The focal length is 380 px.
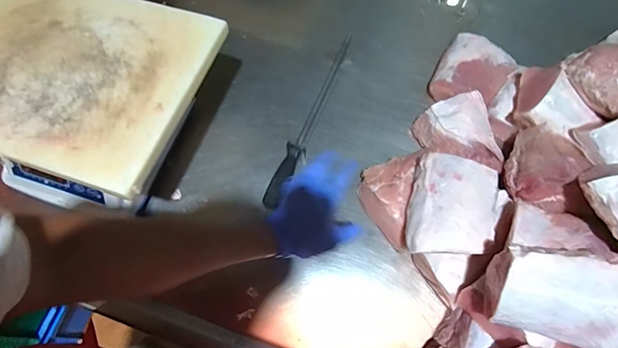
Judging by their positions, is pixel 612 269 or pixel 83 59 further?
pixel 83 59

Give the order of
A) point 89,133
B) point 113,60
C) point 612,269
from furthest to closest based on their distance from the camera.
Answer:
1. point 113,60
2. point 89,133
3. point 612,269

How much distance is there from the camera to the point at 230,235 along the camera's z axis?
17.11 inches

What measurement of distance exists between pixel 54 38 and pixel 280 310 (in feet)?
1.783

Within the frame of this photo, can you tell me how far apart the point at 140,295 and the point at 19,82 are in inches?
15.08

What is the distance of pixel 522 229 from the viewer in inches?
20.50

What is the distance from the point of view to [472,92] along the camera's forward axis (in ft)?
2.254

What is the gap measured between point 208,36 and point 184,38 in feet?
0.123

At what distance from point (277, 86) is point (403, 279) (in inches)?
16.95

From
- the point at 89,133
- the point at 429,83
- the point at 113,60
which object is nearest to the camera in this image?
the point at 89,133

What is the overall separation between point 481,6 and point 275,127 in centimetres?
59.5

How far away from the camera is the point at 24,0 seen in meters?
0.624

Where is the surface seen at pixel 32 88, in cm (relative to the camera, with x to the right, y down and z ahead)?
(-39.2, -12.1, 53.9)

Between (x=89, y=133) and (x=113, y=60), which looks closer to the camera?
(x=89, y=133)

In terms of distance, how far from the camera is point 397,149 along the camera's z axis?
715 mm

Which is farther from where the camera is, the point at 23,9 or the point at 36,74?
the point at 23,9

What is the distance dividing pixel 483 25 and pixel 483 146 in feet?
1.283

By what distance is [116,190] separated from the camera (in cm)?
48.1

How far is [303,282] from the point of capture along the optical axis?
60.7cm

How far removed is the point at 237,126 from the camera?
719 millimetres

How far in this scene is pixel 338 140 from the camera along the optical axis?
0.713 m

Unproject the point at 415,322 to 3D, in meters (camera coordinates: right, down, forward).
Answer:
(0.164, 0.228, 0.585)

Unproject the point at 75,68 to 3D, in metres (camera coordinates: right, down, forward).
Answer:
(-0.341, -0.153, 0.556)
